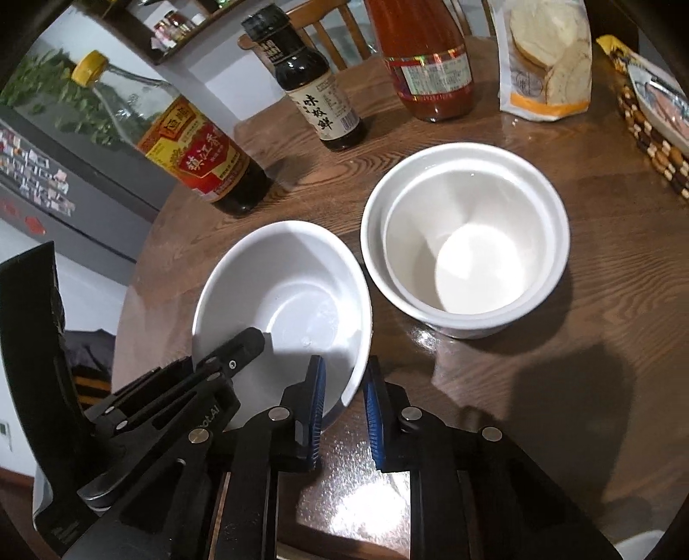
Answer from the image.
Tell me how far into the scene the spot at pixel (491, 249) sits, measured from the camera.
13.2 centimeters
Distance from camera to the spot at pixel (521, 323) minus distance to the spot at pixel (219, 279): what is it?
-3.4 centimeters
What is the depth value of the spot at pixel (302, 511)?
13.3 centimeters
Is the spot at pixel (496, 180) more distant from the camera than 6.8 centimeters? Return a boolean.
true
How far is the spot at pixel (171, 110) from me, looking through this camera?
14.1 centimeters
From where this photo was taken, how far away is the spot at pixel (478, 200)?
11.3 centimeters
